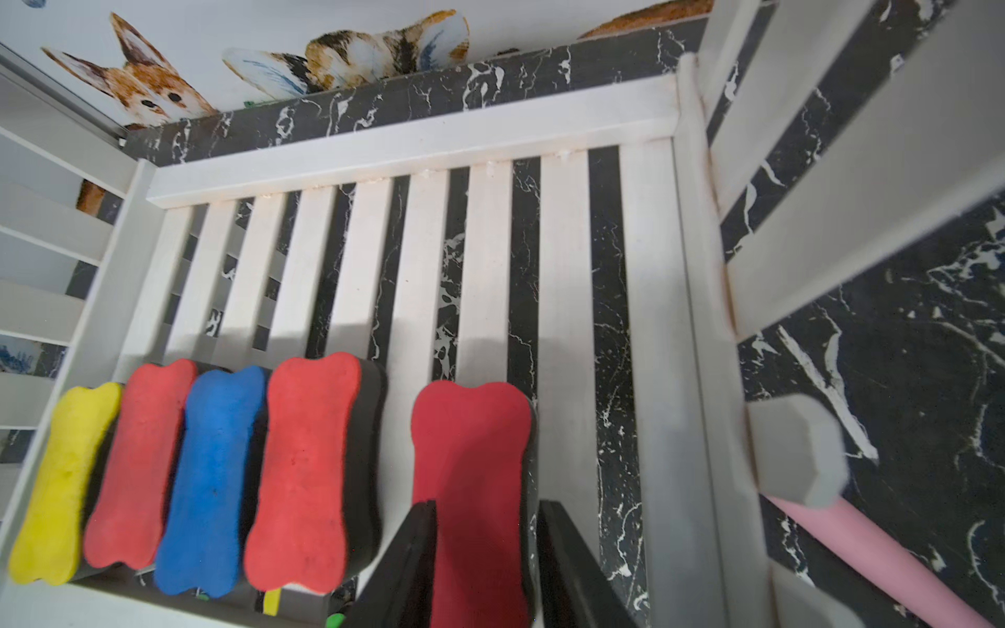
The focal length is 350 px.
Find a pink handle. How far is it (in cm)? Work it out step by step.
Location: (842, 528)
Endpoints: (866, 578), (896, 541)
Size in pixels = sqrt((896 - 866)^2 + (578 - 541)^2) = 48 px
True size: about 2.3 cm
Depth = focal length * true size / size in pixels = 350 * 2.3 / 48 = 16.8 cm
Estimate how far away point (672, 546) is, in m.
0.103
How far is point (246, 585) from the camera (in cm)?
12.6
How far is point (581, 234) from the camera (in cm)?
13.9
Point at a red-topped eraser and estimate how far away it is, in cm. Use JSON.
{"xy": [123, 533], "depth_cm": 12.9}
